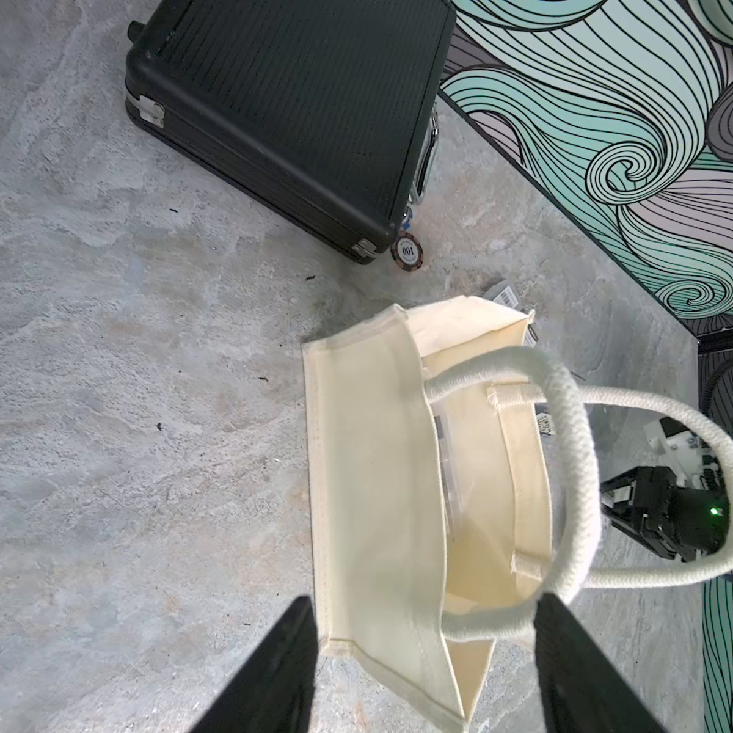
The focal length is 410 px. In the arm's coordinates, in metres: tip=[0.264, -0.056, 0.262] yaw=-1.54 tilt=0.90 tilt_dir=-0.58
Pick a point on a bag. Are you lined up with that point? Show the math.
Bag: pixel (427, 385)
Spot straight below the gripper: (222, 518)
Gap right in the picture ~ 0.078 m
Gap up in the picture ~ 0.076 m
Picture right, in the arm's axes = (cos(yaw), sin(yaw)) = (cos(-1.54), sin(-1.54)) = (0.031, -1.000)
Picture up, in the arm's axes = (-sin(yaw), cos(yaw)) = (1.000, 0.031)
Move = gap right * picture right + gap up * picture up = 0.078 * (0.031, -1.000) + 0.076 * (1.000, 0.031) = (0.078, -0.076) m
Target = tip + move = (0.264, -0.056) + (0.078, -0.076) = (0.342, -0.132) m
Length of the move = sqrt(0.078**2 + (-0.076)**2) = 0.109 m
Lined up (within 0.02 m)? 0.109 >= 0.02, so no
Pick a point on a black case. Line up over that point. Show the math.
Black case: pixel (288, 90)
Spot straight below the gripper: (222, 518)
Gap right in the picture ~ 0.008 m
Gap up in the picture ~ 0.308 m
Picture right, in the arm's axes = (cos(yaw), sin(yaw)) = (cos(-1.54), sin(-1.54)) = (0.031, -1.000)
Picture up, in the arm's axes = (-sin(yaw), cos(yaw)) = (1.000, 0.031)
Move = gap right * picture right + gap up * picture up = 0.008 * (0.031, -1.000) + 0.308 * (1.000, 0.031) = (0.308, 0.002) m
Target = tip + move = (0.264, -0.056) + (0.308, 0.002) = (0.572, -0.054) m
Length of the move = sqrt(0.308**2 + 0.002**2) = 0.308 m
Lined up before moving (within 0.02 m)? 0.308 >= 0.02, so no
